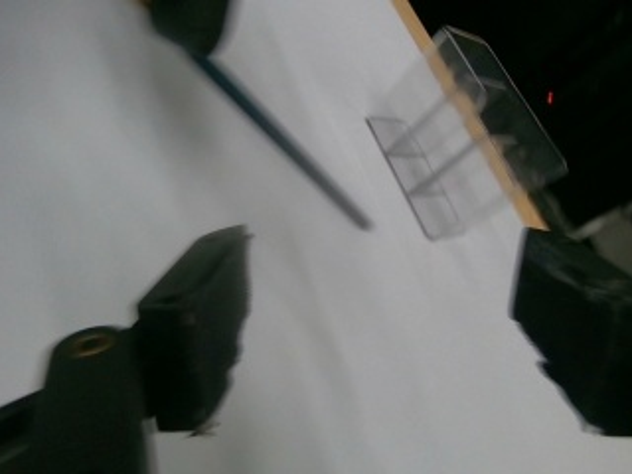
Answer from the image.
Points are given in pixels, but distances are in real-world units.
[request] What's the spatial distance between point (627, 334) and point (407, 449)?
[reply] About 20.3 centimetres, straight-line.
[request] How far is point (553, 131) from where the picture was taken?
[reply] 204.7 centimetres, roughly.
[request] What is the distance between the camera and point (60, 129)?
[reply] Estimated at 22.2 centimetres.
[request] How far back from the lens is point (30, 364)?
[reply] Roughly 16.9 centimetres.
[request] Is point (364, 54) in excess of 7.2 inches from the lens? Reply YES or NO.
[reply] YES
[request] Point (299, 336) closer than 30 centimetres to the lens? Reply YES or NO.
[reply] YES
